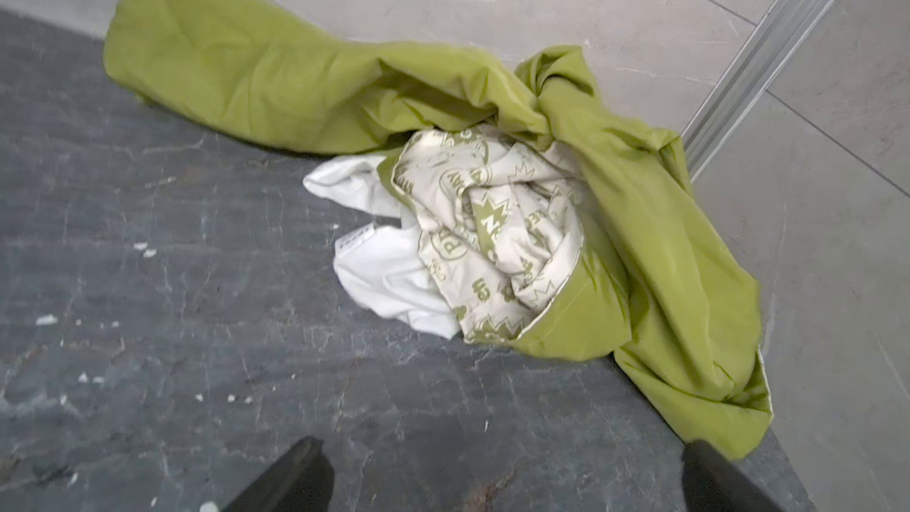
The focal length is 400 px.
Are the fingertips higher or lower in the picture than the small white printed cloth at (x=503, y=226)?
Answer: Lower.
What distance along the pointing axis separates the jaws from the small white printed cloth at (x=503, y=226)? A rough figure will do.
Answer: Roughly 17 cm.
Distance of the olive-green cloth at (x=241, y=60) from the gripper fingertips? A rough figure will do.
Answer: Roughly 32 cm.
